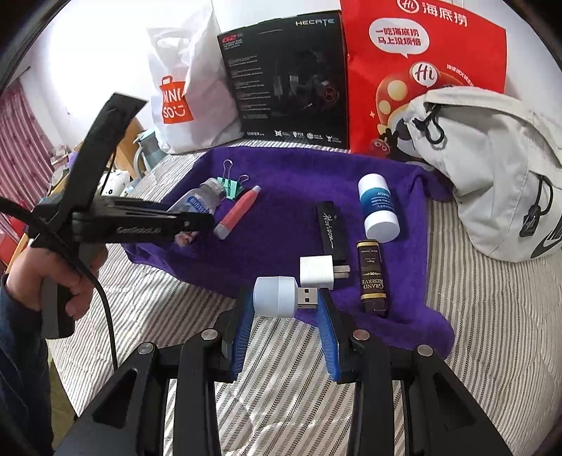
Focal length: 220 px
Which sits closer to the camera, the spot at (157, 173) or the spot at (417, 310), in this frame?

spot at (417, 310)

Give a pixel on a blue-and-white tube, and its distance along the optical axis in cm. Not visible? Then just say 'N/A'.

(377, 209), 19.8 cm

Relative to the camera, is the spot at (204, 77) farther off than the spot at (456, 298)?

Yes.

